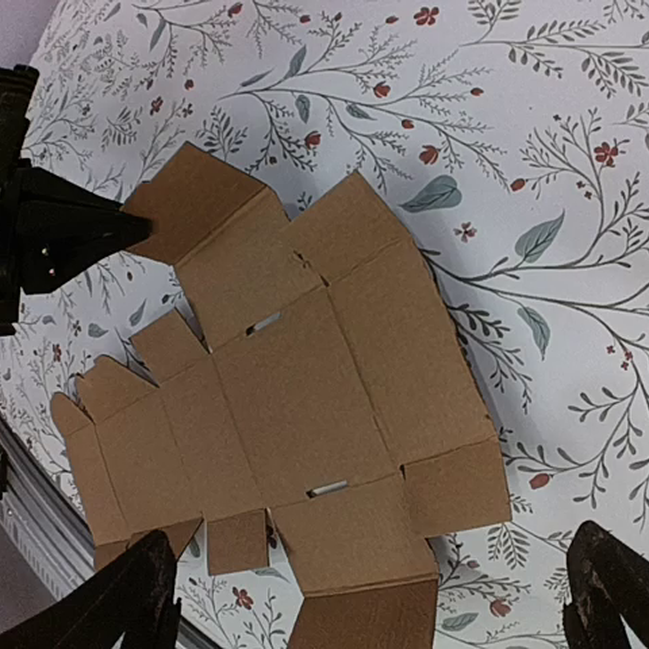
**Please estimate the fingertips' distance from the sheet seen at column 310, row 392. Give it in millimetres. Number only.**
169

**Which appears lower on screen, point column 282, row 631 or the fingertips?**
point column 282, row 631

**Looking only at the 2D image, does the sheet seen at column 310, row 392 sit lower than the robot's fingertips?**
no

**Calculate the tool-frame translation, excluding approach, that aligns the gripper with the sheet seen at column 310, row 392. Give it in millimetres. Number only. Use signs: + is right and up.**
-32, -57

